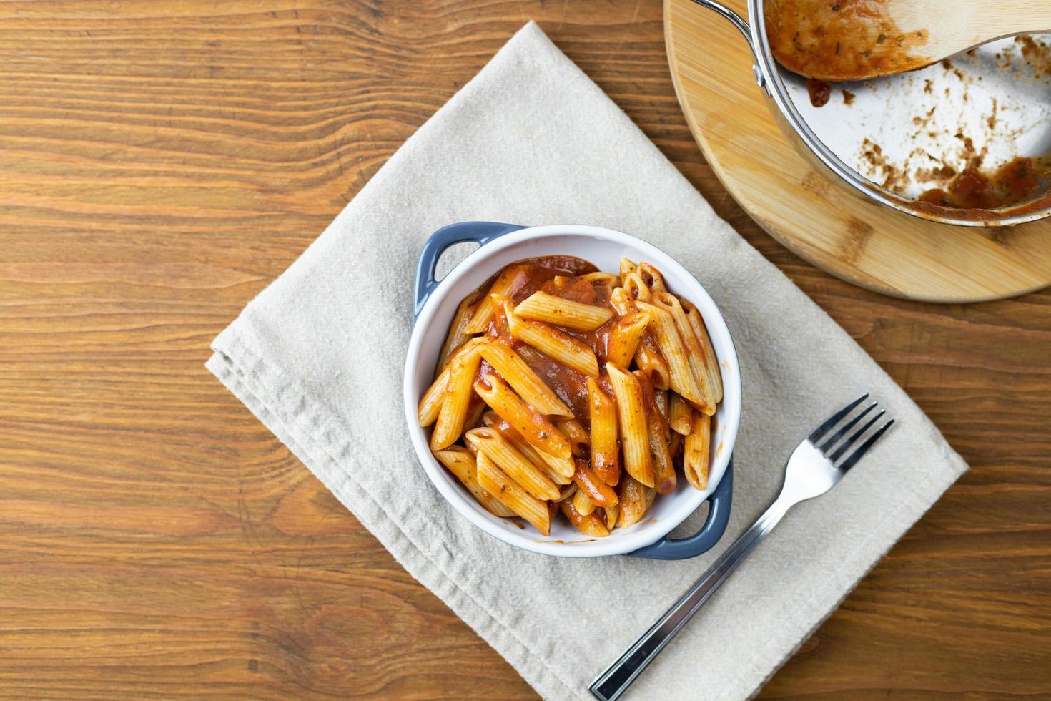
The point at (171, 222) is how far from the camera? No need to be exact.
50 centimetres
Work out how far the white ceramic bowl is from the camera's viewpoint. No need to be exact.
44 centimetres
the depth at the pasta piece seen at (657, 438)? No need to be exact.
42 centimetres
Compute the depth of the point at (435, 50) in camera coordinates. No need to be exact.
50 centimetres
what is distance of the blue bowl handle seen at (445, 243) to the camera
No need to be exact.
43 centimetres
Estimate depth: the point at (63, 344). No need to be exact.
50 centimetres
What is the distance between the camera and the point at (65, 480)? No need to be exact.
50 centimetres
